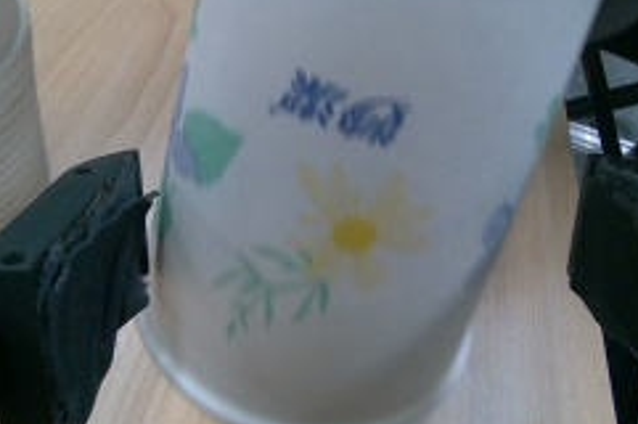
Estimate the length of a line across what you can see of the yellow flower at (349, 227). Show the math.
Actual size ≈ 1.9 cm
Endpoints: (303, 226), (422, 230)
Size in pixels = √((422 - 303)² + (230 - 226)²) = 119 px
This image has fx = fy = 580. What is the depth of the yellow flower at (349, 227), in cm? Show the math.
Distance from the camera = focal length × actual size / size in pixels = 580 × 1.9 / 119 = 9.3 cm
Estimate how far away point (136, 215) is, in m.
0.090
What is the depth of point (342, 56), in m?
0.078
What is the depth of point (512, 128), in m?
0.086
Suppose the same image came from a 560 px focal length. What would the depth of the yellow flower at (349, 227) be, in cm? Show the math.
Distance from the camera = focal length × actual size / size in pixels = 560 × 1.9 / 119 = 8.9 cm
